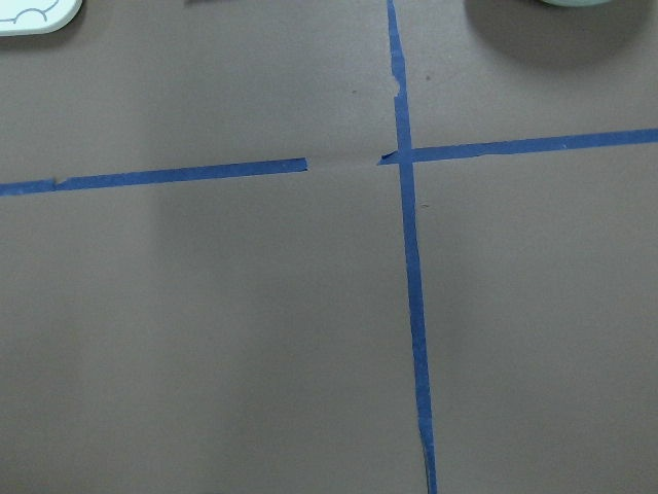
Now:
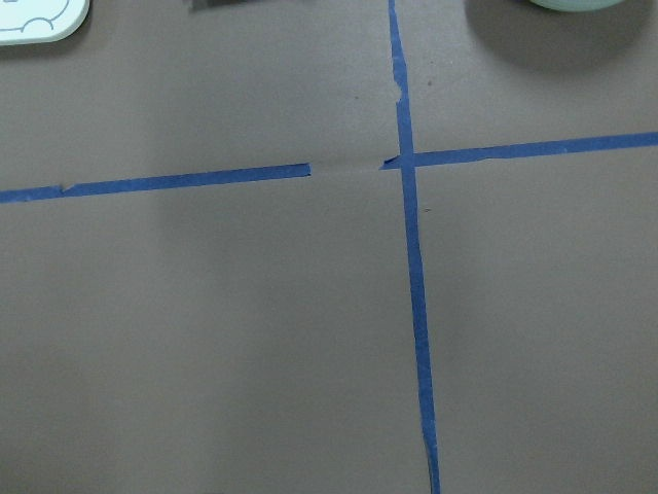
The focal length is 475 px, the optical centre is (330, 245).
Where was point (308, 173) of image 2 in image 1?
[305, 168]
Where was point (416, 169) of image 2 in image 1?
[414, 164]
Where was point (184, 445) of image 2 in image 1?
[178, 442]
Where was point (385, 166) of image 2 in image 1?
[382, 161]
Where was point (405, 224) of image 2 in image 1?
[403, 220]
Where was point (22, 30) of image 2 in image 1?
[14, 21]
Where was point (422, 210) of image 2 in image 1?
[419, 206]
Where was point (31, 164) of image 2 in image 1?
[23, 157]
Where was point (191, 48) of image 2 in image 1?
[187, 41]
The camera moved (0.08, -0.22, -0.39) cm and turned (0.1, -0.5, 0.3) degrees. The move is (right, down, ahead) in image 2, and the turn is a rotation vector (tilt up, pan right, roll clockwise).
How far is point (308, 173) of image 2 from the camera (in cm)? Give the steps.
Match in image 1: (305, 168)
Lens distortion: small
With the camera's turn undone = (305, 168) rotated by (-0.1, 0.5, -0.3) degrees = (309, 169)
Parallax in y = 169 - 173 = -4 px, too small to triangulate
Depth ≈ 35.5 cm
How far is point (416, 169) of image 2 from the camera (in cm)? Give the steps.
Match in image 1: (414, 164)
Lens distortion: small
With the camera's turn undone = (414, 164) rotated by (-0.1, 0.5, -0.3) degrees = (418, 164)
Parallax in y = 164 - 169 = -5 px, too small to triangulate
Depth ≈ 34.8 cm
